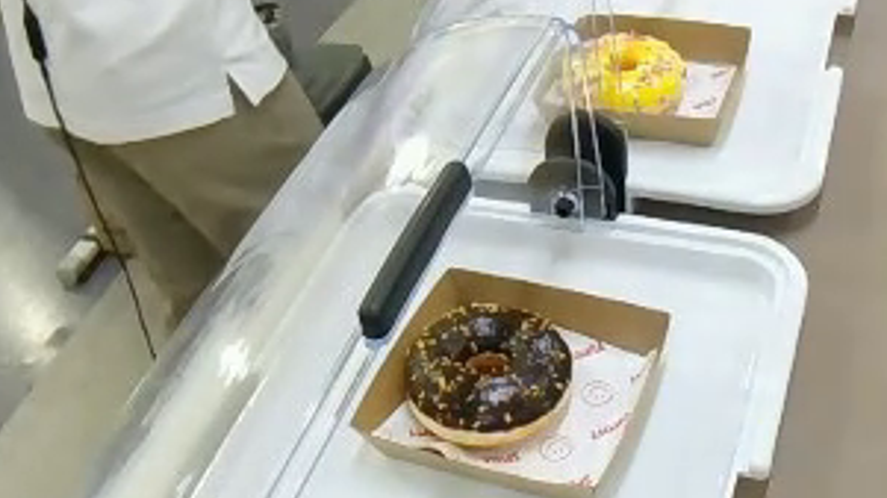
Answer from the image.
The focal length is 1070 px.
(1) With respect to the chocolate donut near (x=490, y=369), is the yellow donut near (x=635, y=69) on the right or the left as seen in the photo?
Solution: Right.
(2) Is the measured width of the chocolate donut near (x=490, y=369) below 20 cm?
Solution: Yes.
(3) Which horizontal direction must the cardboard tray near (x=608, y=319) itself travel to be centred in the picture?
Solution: Left.
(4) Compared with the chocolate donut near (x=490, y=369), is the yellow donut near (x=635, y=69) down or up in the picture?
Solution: Up.
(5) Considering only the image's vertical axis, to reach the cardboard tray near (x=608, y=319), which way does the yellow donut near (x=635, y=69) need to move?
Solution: Down.
